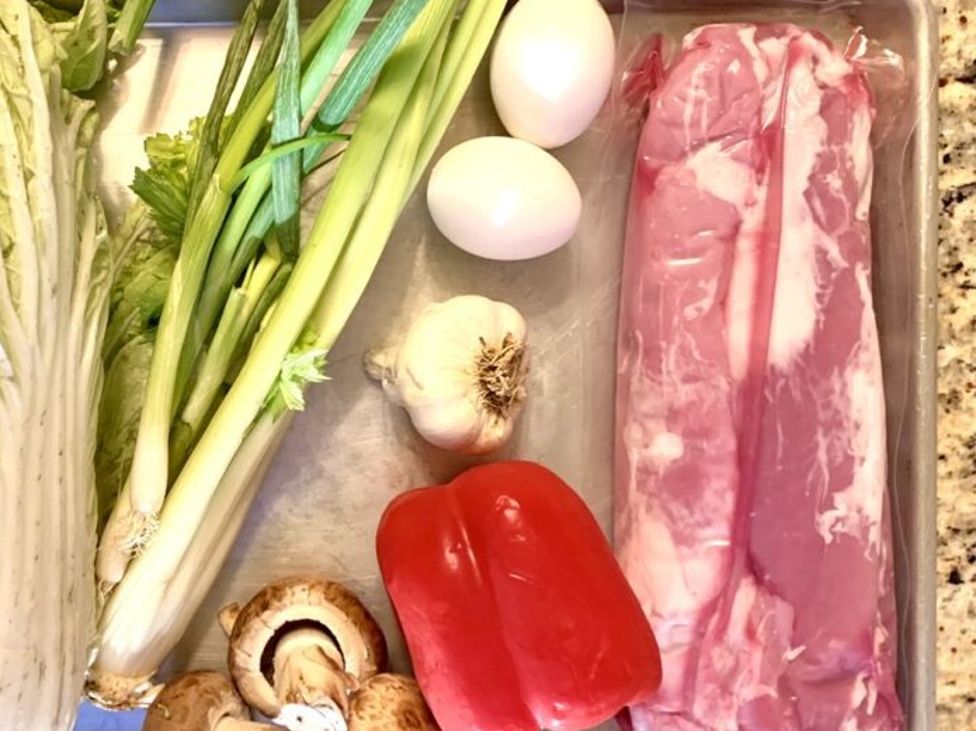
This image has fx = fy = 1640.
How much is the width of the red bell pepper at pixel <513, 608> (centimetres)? 8.0 centimetres.
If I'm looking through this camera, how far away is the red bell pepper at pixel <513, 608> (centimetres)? 57.4 centimetres.
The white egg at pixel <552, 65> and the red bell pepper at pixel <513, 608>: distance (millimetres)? 193 millimetres.
